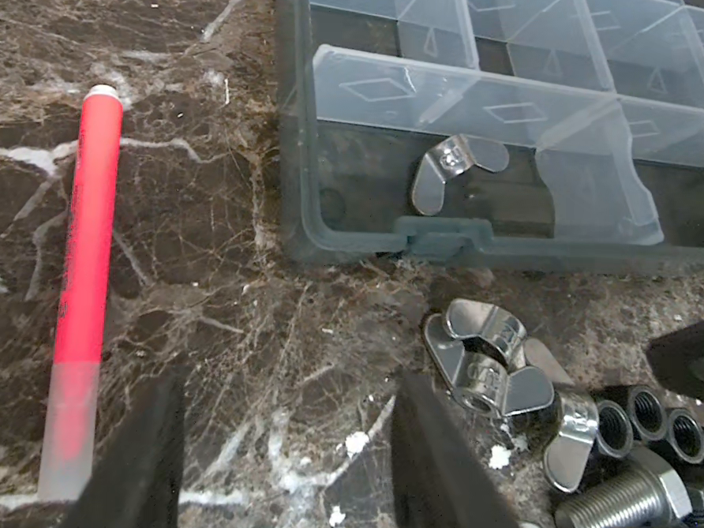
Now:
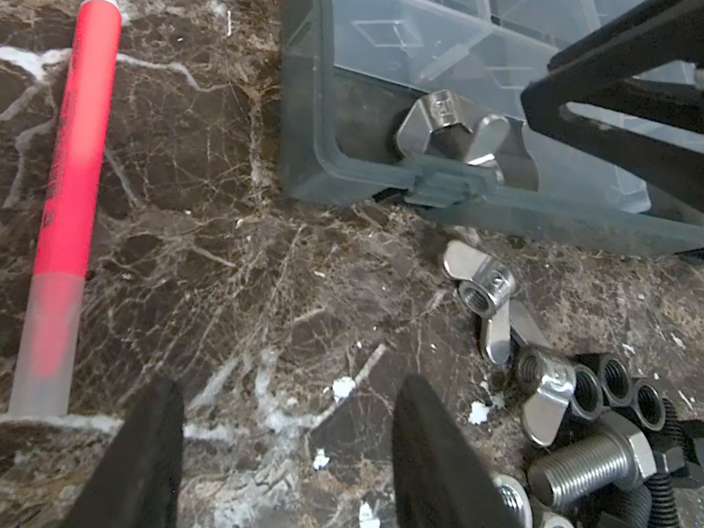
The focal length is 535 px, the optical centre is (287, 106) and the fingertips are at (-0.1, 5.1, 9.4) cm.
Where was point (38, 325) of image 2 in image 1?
[59, 411]
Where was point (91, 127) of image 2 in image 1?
[97, 218]
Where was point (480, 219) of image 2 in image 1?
[488, 262]
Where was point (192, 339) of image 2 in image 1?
[204, 408]
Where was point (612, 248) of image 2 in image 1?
[641, 270]
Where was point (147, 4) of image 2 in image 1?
[147, 85]
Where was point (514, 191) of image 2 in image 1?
[513, 239]
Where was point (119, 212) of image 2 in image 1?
[130, 292]
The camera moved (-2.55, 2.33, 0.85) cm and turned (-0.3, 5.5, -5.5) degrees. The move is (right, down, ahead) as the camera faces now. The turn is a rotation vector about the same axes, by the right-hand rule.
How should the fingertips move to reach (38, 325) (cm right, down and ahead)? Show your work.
Match in image 1: (59, 411)
Lens distortion: small
Corrected for the turn = (59, 411) rotated by (0.3, -5.5, 5.5) degrees = (-34, 396)
Parallax in x = -34 − 38 = -72 px
Pixels from centre = -34 − 287 = -321 px
Depth = (focal length × move right − pixels from centre × move ahead) / parallax = (535 × (-2.55) − (-321) × 0.85) / (-72) = (-1364.25 − (-272.85)) / (-72) = -1091.4 / (-72) = 15.2 cm
Right of the camera ≈ -7.1 cm
Down from the camera ≈ 5.8 cm
From the fingertips = (right, down, depth) − fingertips = (-7.1, 5.8, 15.2) − (-0.1, 5.1, 9.4) = (-7.0, 0.7, 5.8) cm
Between the fingers? no
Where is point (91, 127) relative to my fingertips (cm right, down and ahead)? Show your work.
Match in image 1: (97, 218)
Lens distortion: small, but non-square pixels can throw off triangulation
Estimated depth ≈ 18.1 cm
Right of the camera = (x − centre x) × depth / focal length = (91 − 287) × 18.1 / 535 = -6.6 cm
Down from the camera = (y − centre y) × depth / focal length = (127 − 106) × 18.1 / 535 = 0.7 cm
From the fingertips = (right, down, depth) − fingertips = (-6.6, 0.7, 18.1) − (-0.1, 5.1, 9.4) = (-6.5, -4.4, 8.7) cm
Between the fingers? no
